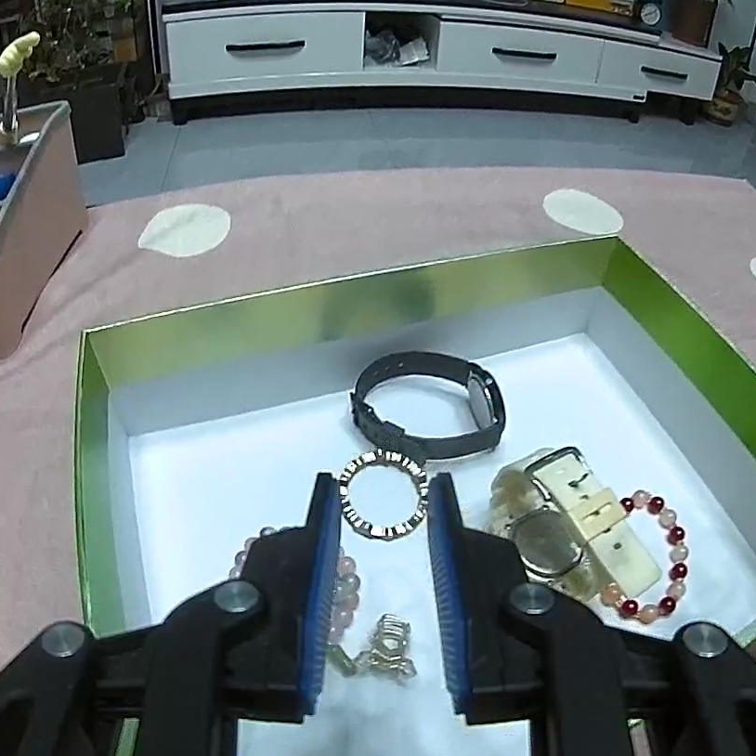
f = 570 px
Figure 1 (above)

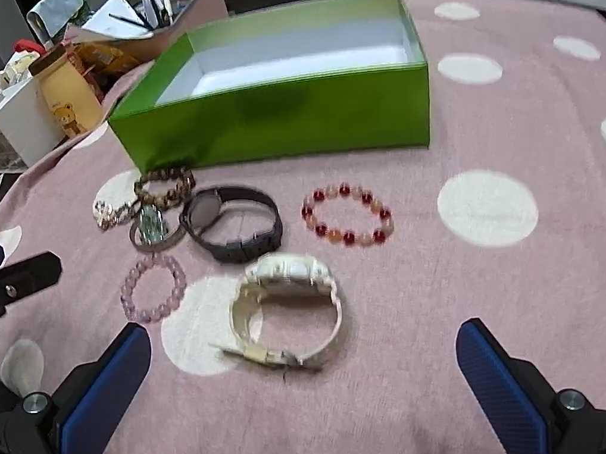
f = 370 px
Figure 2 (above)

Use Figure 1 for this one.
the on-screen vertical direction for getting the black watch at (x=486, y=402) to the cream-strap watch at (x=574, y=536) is down
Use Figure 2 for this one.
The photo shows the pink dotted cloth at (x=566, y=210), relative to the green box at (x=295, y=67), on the right.
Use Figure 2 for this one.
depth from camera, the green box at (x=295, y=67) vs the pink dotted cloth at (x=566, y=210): farther
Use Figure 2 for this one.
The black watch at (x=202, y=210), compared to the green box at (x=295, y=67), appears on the left side in the image.
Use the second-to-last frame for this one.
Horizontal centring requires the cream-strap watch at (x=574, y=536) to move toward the left.
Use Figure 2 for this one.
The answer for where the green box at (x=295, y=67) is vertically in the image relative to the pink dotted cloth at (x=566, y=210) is up.
